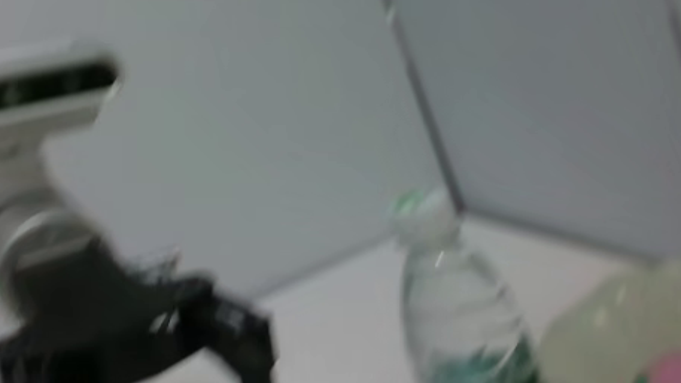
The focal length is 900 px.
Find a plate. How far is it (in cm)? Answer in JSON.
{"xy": [623, 334], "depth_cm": 55.2}
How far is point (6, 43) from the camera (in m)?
0.827
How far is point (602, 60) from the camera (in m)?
0.668
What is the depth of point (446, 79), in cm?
91.1
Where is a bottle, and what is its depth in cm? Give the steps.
Pixel: (458, 334)
Edge pixels: (403, 324), (515, 299)
Size in pixels = √((515 - 403)² + (324 - 299)²) = 115 px
Real size ≈ 5.6 cm
Depth = focal length × real size / size in pixels = 900 × 5.6 / 115 = 43.8 cm
